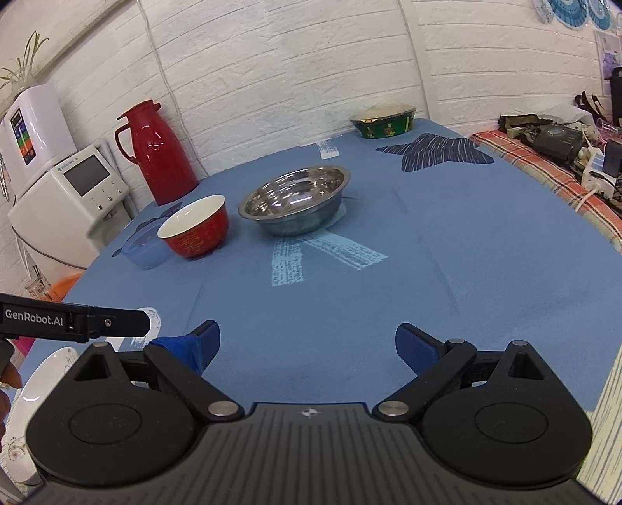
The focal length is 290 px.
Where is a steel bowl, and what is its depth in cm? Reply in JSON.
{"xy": [294, 192], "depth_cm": 39.7}
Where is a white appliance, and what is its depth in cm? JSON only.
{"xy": [72, 213], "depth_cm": 60.8}
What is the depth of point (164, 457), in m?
0.04
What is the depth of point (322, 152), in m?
0.64
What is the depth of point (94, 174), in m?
0.68
